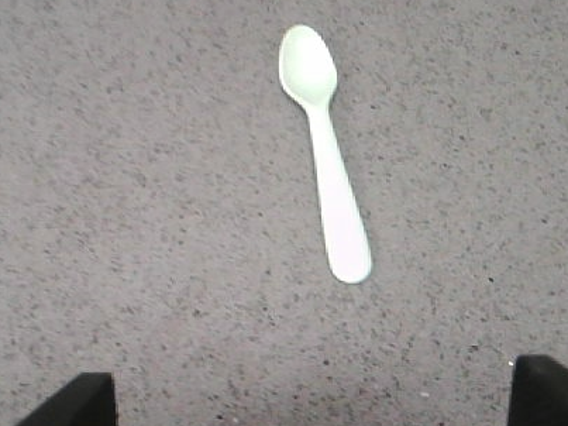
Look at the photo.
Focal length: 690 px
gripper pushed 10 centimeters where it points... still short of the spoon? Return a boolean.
True
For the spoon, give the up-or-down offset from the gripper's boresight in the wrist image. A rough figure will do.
Just 1 centimeter up.
